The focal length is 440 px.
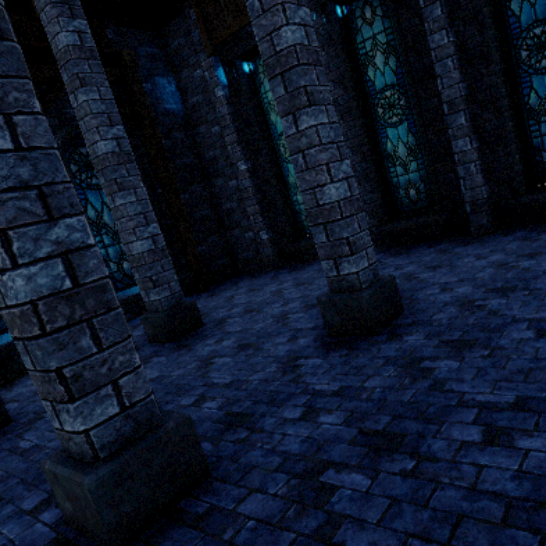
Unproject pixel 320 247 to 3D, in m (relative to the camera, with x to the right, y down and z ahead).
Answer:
(0.57, -0.29, 5.06)

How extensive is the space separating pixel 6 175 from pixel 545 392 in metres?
3.51

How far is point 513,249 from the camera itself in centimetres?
655

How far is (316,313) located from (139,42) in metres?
9.71

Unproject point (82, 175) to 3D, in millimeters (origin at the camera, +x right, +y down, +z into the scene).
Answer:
(-4429, -2327, 11335)

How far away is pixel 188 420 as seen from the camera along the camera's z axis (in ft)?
10.2

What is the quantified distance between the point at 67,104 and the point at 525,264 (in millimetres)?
10278

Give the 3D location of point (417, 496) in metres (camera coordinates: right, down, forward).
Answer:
(0.78, 1.19, 2.29)

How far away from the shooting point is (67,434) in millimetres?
2902

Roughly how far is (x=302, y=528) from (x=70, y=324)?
1.74m

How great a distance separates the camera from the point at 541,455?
223 cm

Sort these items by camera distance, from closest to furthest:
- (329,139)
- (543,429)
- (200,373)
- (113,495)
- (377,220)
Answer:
(543,429), (113,495), (329,139), (200,373), (377,220)

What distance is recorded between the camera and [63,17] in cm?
713

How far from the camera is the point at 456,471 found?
2353 millimetres

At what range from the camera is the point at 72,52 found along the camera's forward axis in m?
7.19

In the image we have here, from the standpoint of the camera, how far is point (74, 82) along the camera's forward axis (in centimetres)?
728

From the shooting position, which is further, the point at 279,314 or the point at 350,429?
the point at 279,314

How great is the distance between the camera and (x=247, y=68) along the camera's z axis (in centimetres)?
1156

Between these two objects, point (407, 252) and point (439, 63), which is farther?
point (407, 252)

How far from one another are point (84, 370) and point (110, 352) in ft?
0.58

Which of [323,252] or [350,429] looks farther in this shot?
[323,252]

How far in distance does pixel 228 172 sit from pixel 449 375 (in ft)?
33.7

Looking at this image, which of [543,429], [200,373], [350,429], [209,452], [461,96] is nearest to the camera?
[543,429]
